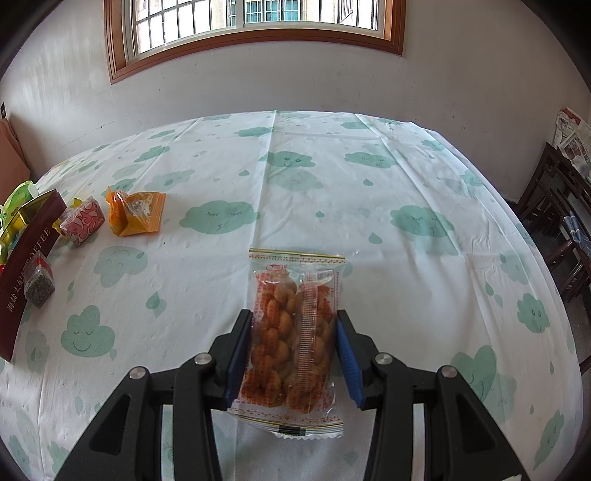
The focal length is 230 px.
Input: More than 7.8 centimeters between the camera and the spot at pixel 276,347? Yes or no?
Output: yes
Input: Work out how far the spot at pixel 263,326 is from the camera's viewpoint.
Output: 10.6 centimeters
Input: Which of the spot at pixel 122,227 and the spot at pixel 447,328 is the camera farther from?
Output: the spot at pixel 122,227
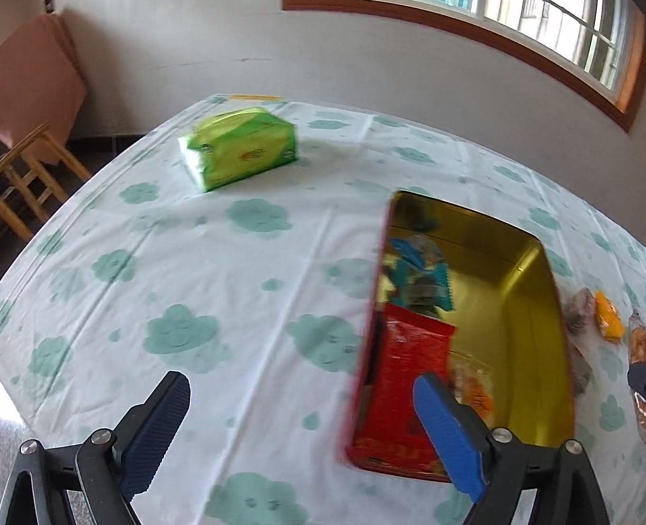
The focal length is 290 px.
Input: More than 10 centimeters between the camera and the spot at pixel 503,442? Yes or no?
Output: no
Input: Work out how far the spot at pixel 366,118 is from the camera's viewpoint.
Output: 51.2 centimeters
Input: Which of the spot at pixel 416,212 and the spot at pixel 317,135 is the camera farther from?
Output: the spot at pixel 317,135
